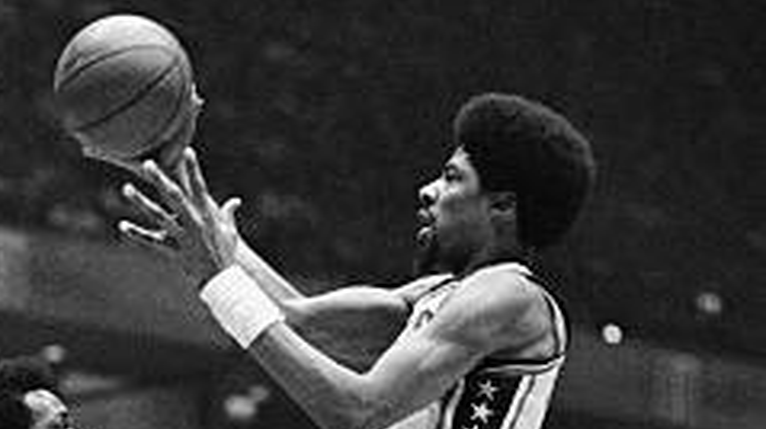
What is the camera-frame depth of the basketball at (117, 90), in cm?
628.9
